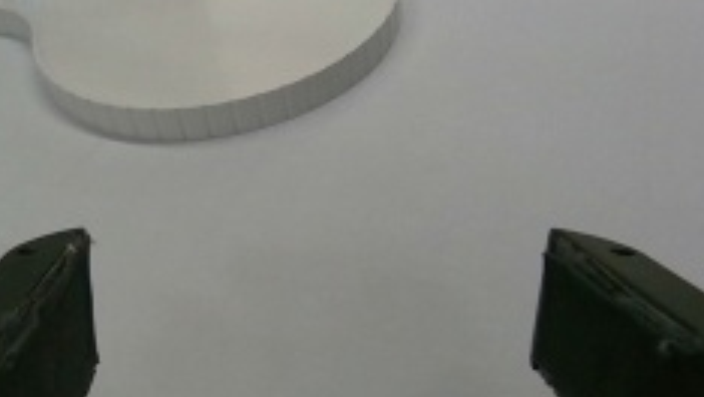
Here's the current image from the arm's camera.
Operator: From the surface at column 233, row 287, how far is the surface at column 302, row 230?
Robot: 3.1 centimetres
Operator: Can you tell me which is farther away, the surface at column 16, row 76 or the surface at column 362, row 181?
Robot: the surface at column 16, row 76
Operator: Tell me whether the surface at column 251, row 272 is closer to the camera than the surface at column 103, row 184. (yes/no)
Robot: yes
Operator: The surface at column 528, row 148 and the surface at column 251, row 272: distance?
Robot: 10.7 centimetres
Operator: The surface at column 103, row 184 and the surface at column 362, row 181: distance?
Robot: 9.7 centimetres
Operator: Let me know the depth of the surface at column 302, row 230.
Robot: 21.8 centimetres
